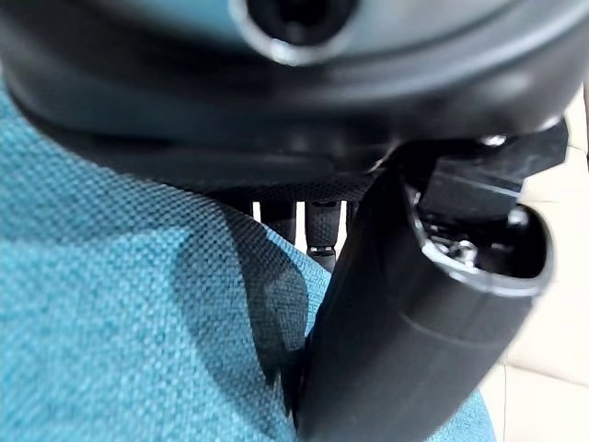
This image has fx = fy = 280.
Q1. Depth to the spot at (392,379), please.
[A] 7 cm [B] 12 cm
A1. A

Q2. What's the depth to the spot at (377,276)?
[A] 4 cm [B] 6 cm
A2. B

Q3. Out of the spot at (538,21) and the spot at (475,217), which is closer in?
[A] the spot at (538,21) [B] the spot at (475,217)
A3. A

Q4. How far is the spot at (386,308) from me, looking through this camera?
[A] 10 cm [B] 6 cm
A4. B

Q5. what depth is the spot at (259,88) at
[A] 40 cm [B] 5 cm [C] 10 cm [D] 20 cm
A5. B

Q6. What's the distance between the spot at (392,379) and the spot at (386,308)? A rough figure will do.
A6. 2 cm

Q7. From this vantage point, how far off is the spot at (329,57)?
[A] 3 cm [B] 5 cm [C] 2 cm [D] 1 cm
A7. B

